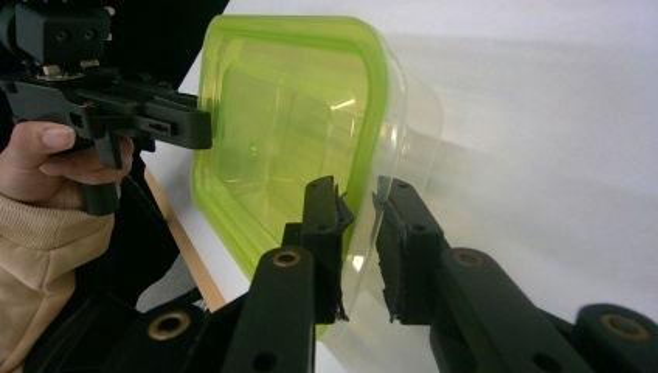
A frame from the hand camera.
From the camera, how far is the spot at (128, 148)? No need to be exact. Approximately 0.25 m.
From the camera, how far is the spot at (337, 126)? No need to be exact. Approximately 0.15 m.
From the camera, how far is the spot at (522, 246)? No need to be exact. Approximately 0.12 m.
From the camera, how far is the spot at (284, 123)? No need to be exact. Approximately 0.18 m.
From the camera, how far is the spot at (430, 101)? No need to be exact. Approximately 0.17 m.
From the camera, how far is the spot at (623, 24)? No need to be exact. Approximately 0.12 m.
